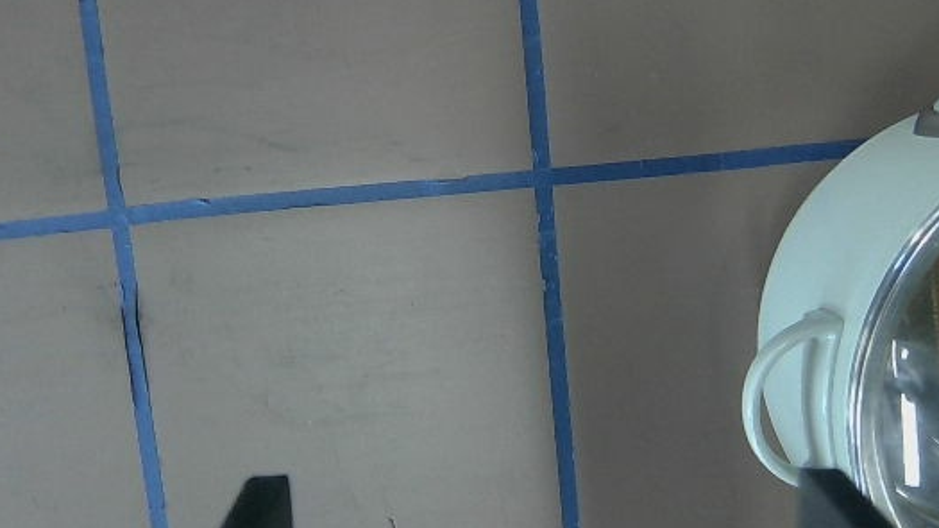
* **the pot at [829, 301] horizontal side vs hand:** right
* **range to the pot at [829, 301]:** 35.4 centimetres
